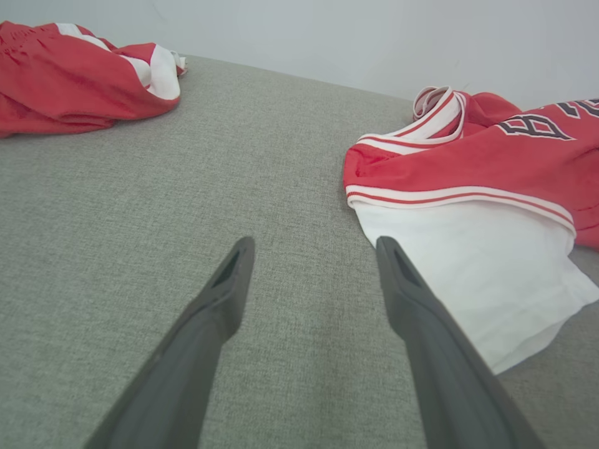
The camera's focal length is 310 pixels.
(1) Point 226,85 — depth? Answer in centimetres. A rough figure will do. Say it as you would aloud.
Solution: Thirty-four centimetres.
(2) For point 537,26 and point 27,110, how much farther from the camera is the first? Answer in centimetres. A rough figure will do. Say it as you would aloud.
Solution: Twenty-seven centimetres.
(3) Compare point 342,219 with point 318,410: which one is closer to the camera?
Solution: Point 318,410.
